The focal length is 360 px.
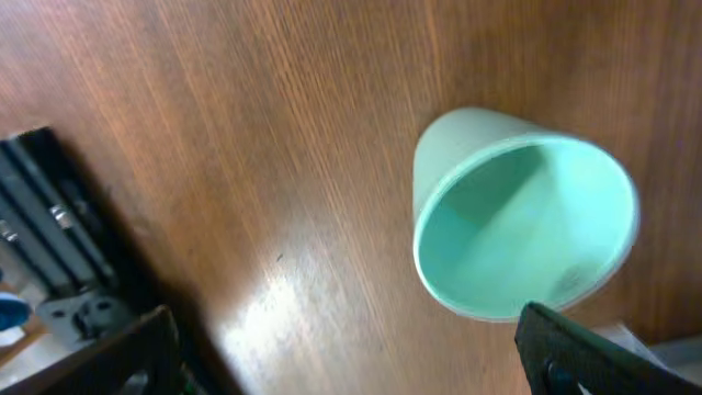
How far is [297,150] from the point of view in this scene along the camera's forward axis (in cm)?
20.5

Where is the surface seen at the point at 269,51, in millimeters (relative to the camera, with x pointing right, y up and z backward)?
(-42, 75, -181)

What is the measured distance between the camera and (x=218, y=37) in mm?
179

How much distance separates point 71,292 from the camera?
229 mm

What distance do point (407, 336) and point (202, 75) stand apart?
224mm

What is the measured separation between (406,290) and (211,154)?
0.156 metres

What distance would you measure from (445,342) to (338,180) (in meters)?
0.157

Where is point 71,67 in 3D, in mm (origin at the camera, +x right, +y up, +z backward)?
(-150, 70, -188)

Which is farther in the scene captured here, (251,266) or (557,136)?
(251,266)

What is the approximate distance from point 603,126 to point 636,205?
93mm

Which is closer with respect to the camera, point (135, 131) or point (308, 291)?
point (135, 131)

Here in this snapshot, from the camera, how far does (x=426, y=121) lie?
0.194 meters

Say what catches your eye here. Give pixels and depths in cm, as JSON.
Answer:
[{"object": "green cup", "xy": [516, 219], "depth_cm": 17.9}]

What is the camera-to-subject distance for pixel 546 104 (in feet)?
0.612

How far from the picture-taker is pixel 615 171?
111mm

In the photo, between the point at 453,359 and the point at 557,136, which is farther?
the point at 453,359

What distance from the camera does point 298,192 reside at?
217 millimetres

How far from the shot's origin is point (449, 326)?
0.263m
